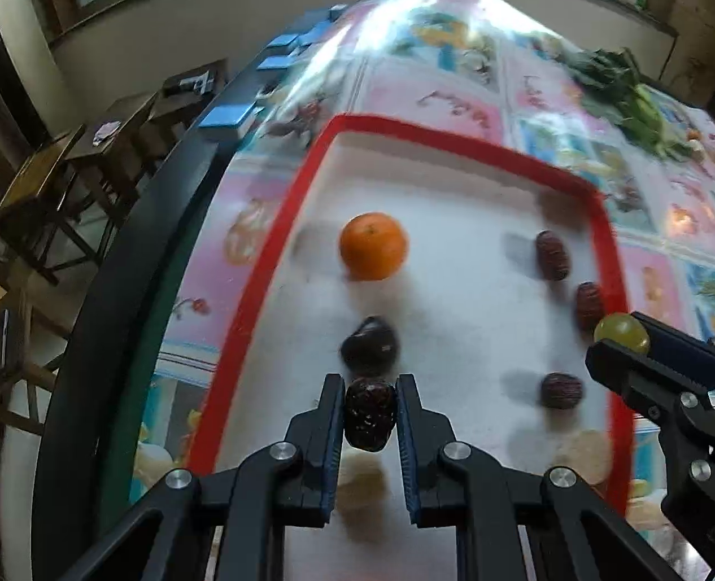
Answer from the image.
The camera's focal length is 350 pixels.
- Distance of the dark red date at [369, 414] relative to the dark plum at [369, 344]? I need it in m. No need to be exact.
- About 0.05 meters apart.
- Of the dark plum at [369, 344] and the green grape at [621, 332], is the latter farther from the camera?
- No.
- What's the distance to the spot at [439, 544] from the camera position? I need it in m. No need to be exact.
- The camera is 0.13 meters from the spot at [439, 544].
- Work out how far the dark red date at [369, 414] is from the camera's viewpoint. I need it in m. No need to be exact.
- Its depth is about 0.11 meters.
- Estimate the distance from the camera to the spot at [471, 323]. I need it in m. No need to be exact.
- Maybe 0.18 meters.
